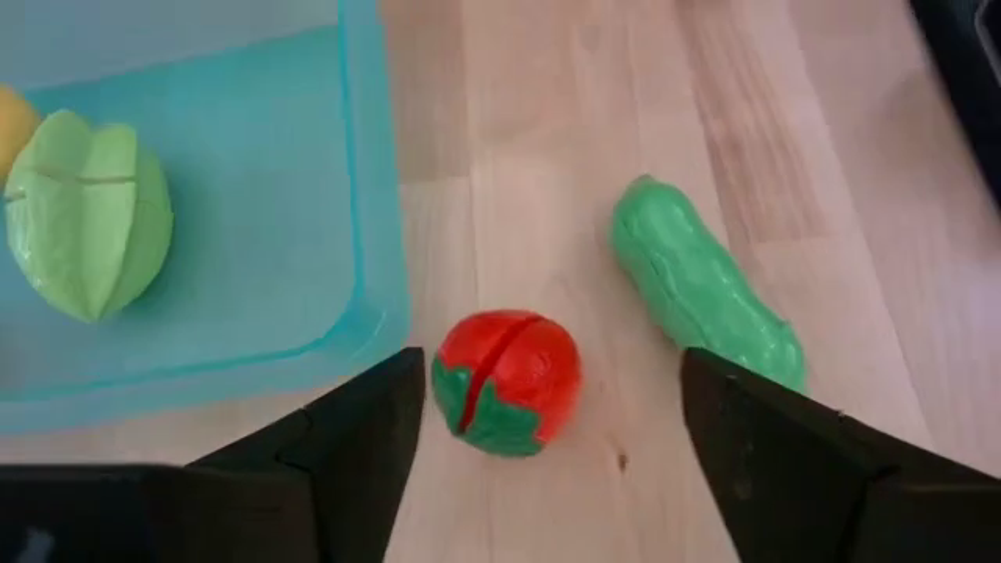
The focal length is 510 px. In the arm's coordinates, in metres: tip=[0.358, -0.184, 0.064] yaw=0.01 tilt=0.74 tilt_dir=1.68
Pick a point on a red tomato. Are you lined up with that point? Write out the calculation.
Red tomato: pixel (504, 380)
Where the gripper would land, going straight down: (553, 400)
Gap right in the image ≈ -0.013 m
Gap up in the image ≈ 0.005 m
Image right, in the arm's axes = (cos(yaw), sin(yaw)) = (cos(0.01), sin(0.01)) = (1.000, 0.010)
Image up, in the arm's axes = (-sin(yaw), cos(yaw)) = (-0.010, 1.000)
Move = gap right × image right + gap up × image up = -0.013 × (1.000, 0.010) + 0.005 × (-0.010, 1.000) = (-0.013, 0.005) m
New position = tip + move = (0.358, -0.184) + (-0.013, 0.005) = (0.345, -0.179) m
Distance to move = √((-0.013)² + 0.005²) = 0.014 m
Lined up (within 0.02 m)? 0.014 < 0.02, so yes
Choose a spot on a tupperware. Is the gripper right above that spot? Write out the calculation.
Tupperware: pixel (363, 235)
Where the gripper would land, going straight down: (553, 400)
Gap right in the image ≈ -0.072 m
Gap up in the image ≈ 0.072 m
Image right, in the arm's axes = (cos(yaw), sin(yaw)) = (cos(0.01), sin(0.01)) = (1.000, 0.010)
Image up, in the arm's axes = (-sin(yaw), cos(yaw)) = (-0.010, 1.000)
Move = gap right × image right + gap up × image up = -0.072 × (1.000, 0.010) + 0.072 × (-0.010, 1.000) = (-0.073, 0.071) m
New position = tip + move = (0.358, -0.184) + (-0.073, 0.071) = (0.285, -0.113) m
Distance to move = √((-0.073)² + 0.071²) = 0.102 m
Lined up (within 0.02 m)? 0.102 ≥ 0.02, so no
